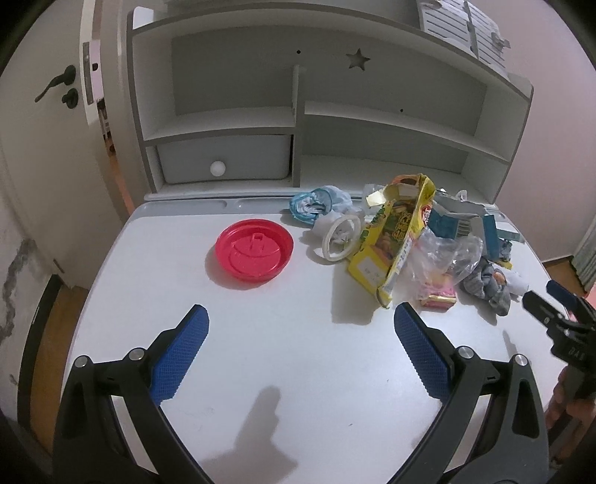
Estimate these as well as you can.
<question>Of the two, the spot at pixel (382, 334) and the red lid at (254, 252), which is closest to the camera? Tell me briefly.</question>
<answer>It looks like the spot at pixel (382, 334) is nearer.</answer>
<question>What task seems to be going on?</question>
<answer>Possibly picking up or clearing items from a desk.</answer>
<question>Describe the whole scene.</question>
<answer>A white desk with a grey and white shelf unit at its back stands in a room with a door on the left. A red round item lies on the desk, with a pile of packaging and other small items to its right. Two black gripper fingers with blue pads reach in from the bottom, and part of another dark device and a hand show at the right edge.</answer>
<question>Is it the case that the white desk at (282, 357) lies farther from the camera than the spot at (316, 200)?</question>
<answer>no</answer>
<question>Not the pixel distance, the real one: how far is the spot at (316, 200) from the white desk at (282, 357)? Tell me briefly.</question>
<answer>My estimate is 210 mm.</answer>
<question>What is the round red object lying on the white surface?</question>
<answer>It looks like a red plastic lid.</answer>
